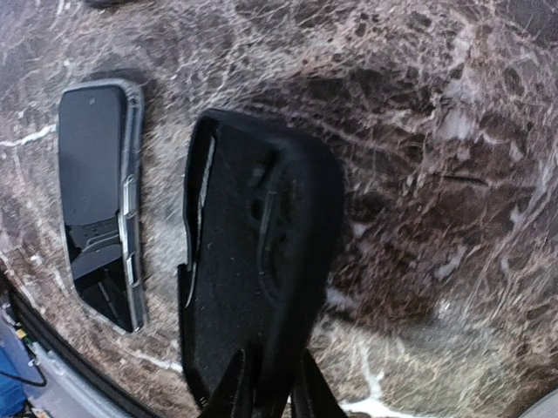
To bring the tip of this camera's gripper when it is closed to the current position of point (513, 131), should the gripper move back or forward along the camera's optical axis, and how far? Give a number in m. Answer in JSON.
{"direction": "back", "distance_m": 0.017}

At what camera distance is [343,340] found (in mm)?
118

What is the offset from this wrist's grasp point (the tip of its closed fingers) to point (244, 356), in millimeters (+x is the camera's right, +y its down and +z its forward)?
(-8, -9, -14)

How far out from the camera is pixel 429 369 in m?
0.10

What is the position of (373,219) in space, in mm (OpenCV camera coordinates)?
(37, 3, 103)

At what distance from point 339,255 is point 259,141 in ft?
0.17

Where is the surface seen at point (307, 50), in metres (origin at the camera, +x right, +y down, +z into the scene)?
(0.013, -0.059, 0.099)

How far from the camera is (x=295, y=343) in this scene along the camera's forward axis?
2.66 inches

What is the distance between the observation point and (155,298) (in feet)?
0.52

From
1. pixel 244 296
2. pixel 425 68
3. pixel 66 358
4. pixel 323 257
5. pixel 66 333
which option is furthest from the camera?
pixel 66 358

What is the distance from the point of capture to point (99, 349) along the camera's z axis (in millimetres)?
208

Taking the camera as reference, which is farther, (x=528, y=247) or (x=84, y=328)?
(x=84, y=328)

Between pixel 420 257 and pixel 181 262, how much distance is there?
0.11m

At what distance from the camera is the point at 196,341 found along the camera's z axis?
0.15 metres

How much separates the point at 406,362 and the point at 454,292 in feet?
0.13

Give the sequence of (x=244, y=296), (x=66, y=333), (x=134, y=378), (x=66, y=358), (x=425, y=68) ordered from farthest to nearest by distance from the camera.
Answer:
(x=66, y=358) > (x=66, y=333) > (x=134, y=378) > (x=244, y=296) > (x=425, y=68)

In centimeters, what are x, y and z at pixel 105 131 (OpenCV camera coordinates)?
(-8.3, -3.9, 13.0)

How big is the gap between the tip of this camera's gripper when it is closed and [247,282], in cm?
3.0

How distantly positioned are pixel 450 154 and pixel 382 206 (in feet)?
0.10

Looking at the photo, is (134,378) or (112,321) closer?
(112,321)

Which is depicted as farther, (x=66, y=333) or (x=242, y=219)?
(x=66, y=333)

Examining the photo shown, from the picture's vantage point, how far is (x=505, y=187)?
0.270ft

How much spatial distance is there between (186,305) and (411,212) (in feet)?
0.39

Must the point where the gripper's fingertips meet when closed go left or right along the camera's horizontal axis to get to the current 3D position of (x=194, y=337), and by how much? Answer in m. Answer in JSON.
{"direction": "left", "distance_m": 0.041}

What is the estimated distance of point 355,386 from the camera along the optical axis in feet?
0.40

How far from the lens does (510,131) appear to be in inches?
3.05

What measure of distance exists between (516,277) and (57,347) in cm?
40.2
